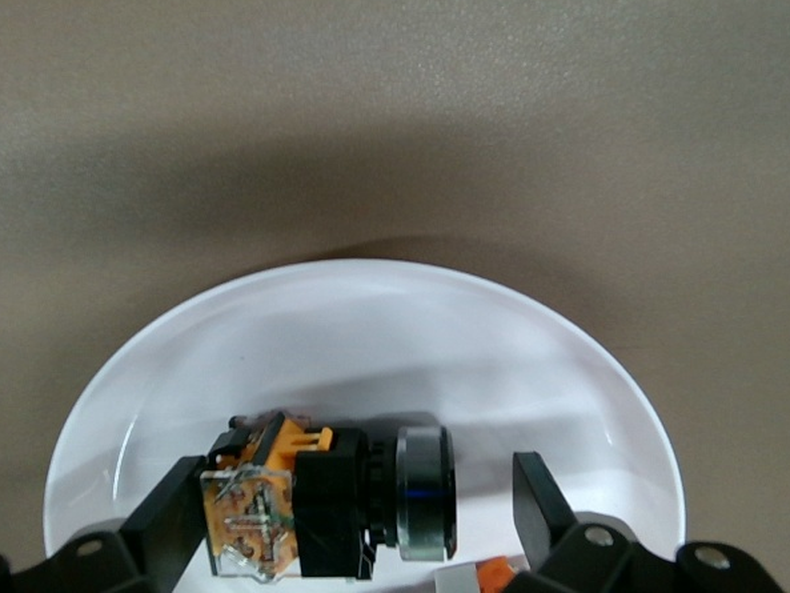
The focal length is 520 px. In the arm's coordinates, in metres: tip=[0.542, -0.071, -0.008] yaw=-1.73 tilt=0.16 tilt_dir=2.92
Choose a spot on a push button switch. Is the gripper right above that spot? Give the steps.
Push button switch: pixel (327, 515)
Where the gripper would land: (360, 462)
Offset right in the image ≈ -0.007 m
Offset up in the image ≈ 0.005 m, after correcting for the viewing angle (in raw pixels, the point is below the landing spot)
Image right, in the arm's axes = (cos(yaw), sin(yaw)) = (cos(-1.73), sin(-1.73)) = (-0.159, -0.987)
Image up, in the arm's axes = (-sin(yaw), cos(yaw)) = (0.987, -0.159)
Move = offset right * image right + offset up * image up = -0.007 * (-0.159, -0.987) + 0.005 * (0.987, -0.159) = (0.006, 0.006) m
Goal = tip + move = (0.542, -0.071) + (0.006, 0.006) = (0.548, -0.065) m
Distance to move = sqrt(0.006^2 + 0.006^2) = 0.008 m
Lined up (within 0.02 m)? 0.008 < 0.02, so yes
